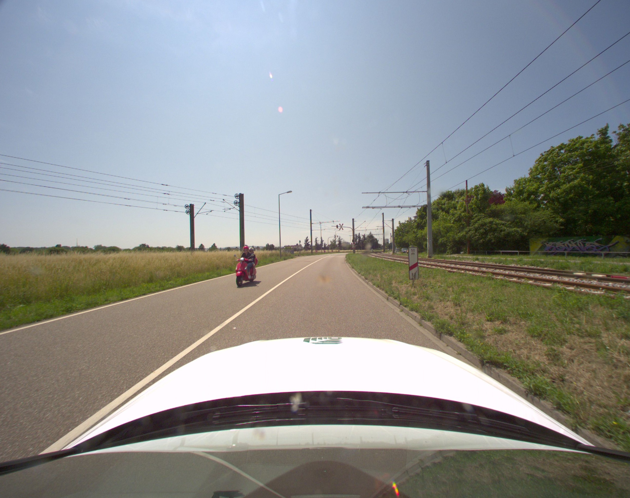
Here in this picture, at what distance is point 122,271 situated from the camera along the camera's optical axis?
10994 mm

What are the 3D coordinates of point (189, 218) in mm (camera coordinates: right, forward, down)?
(-16506, 30016, -3633)

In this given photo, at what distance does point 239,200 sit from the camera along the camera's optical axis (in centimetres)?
2540

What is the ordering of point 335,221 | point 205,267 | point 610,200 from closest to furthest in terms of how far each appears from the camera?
point 205,267
point 610,200
point 335,221

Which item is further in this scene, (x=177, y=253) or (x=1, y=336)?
(x=177, y=253)

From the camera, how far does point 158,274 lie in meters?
11.1

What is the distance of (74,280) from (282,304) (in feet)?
22.8

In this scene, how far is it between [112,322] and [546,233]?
1638 inches

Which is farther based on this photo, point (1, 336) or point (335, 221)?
point (335, 221)

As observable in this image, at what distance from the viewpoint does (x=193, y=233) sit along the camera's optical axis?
30.1 metres

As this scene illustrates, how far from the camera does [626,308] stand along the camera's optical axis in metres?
3.06

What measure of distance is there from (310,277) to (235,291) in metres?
4.49

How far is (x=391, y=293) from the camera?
6967 mm

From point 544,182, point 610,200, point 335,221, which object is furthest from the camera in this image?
point 335,221

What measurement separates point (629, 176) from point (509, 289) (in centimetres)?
3576

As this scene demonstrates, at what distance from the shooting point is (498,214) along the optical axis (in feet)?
99.3

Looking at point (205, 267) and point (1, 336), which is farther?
point (205, 267)

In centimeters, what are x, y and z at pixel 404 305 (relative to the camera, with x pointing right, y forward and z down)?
(205, 569, 137)

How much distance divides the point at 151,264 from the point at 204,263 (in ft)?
11.1

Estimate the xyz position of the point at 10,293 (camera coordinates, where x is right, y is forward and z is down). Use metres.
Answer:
(-8.01, 6.11, 1.17)

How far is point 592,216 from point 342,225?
32954 millimetres

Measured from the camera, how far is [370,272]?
11.8m

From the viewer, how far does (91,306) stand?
21.1ft
